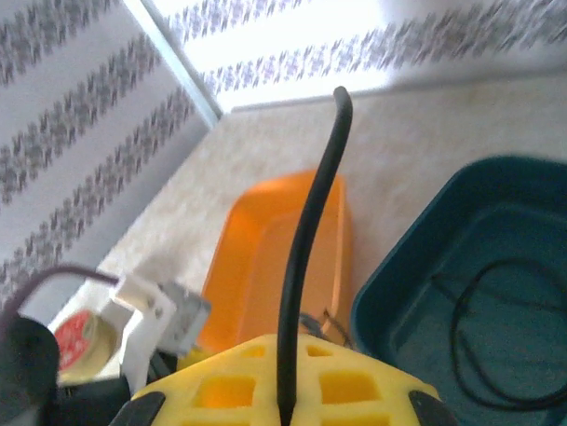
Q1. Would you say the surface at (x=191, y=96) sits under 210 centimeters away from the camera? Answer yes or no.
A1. yes

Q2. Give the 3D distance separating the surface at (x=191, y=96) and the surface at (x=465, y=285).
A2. ~74.8 centimeters

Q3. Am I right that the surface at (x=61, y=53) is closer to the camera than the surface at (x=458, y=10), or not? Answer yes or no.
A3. no

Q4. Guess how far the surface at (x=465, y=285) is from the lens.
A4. ~35.2 centimeters

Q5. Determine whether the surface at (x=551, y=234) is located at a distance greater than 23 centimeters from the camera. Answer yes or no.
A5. yes

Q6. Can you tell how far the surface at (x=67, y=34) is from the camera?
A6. ~66.3 centimeters

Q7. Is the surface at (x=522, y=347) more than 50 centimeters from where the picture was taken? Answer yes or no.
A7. no

